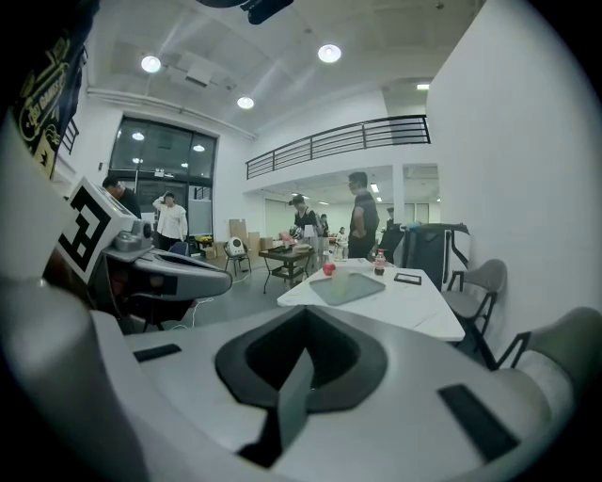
what is distance of the spot at pixel (x=221, y=223) to the camera

5.01 metres

dist the spot at pixel (x=221, y=223) to the spot at pixel (x=182, y=180)?

2.16 metres

For this image, determine the depth of the spot at pixel (x=255, y=247).

6.33 metres

Given 2 metres, is the spot at pixel (x=182, y=180) nearer the camera than that?

No

The spot at pixel (x=286, y=300) or the spot at pixel (x=394, y=169): which one is nearer the camera?

The spot at pixel (x=286, y=300)

Tell me if the spot at pixel (x=213, y=167) is nearer to the camera than 9 metres.

Yes

What's the z-distance of the spot at pixel (x=238, y=122) from the camera?

4.34 metres

Estimate how far the spot at pixel (x=286, y=300) lies from the spot at pixel (x=394, y=169) in the physical scene.

3.29 metres

